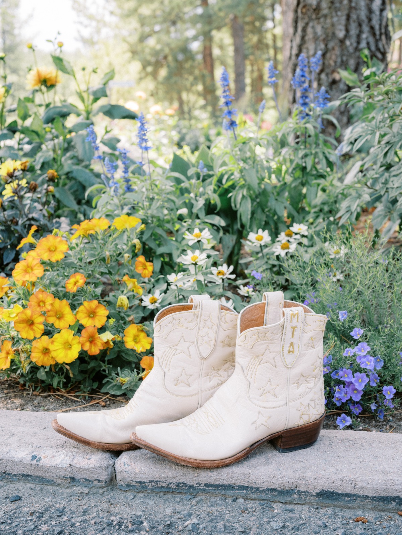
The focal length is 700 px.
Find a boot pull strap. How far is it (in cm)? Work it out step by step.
Position in the image: (291, 335)
Opposite edges: (288, 367), (295, 306)
Apparent span = √((295 − 288)² + (367 − 306)²) = 61 px
Actual span ≈ 8.6 cm
Distance = focal length × actual span / apparent span = 700 × 8.6 / 61 = 98.7 cm
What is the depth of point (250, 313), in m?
1.009
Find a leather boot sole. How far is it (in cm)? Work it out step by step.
Position in the image: (276, 441)
Opposite edges: (133, 442), (318, 436)
Apparent span = √((318 − 133)² + (442 − 436)²) = 185 px
Actual span ≈ 26.7 cm
Distance = focal length × actual span / apparent span = 700 × 26.7 / 185 = 101.0 cm
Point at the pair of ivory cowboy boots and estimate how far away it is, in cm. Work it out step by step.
Position in the image: (219, 385)
Opposite edges: (74, 439), (322, 347)
Apparent span = √((322 − 74)² + (439 − 347)²) = 265 px
Actual span ≈ 38.3 cm
Distance = focal length × actual span / apparent span = 700 × 38.3 / 265 = 101.2 cm
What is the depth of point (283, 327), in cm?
97.7
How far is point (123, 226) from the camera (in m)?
1.325
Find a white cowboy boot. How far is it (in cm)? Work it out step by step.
Position in the image: (255, 392)
Opposite edges: (186, 463), (325, 317)
Apparent span = √((325 − 186)² + (463 − 317)²) = 202 px
Actual span ≈ 28.7 cm
Distance = focal length × actual span / apparent span = 700 × 28.7 / 202 = 99.5 cm
